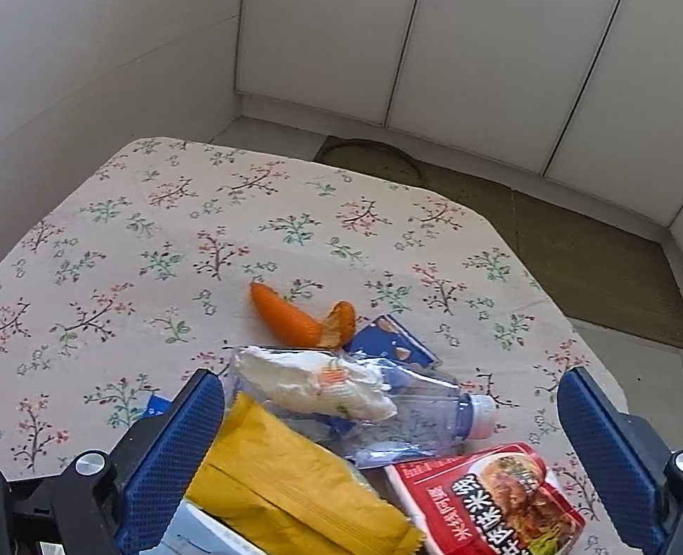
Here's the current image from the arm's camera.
I want to know how far pixel (219, 275) is from the camera.
353 mm.

I need the actual distance from pixel (674, 369) to pixel (416, 104), not the on-screen one.
Roughly 814 mm.

camera to pixel (341, 296) distance pls
The camera is 356 mm from pixel (341, 296).

I need to know which of pixel (416, 104) and pixel (544, 52) is farther from the camera.
Pixel (416, 104) lies farther out.

farther from camera: pixel (486, 507) or pixel (674, 369)?
Pixel (674, 369).

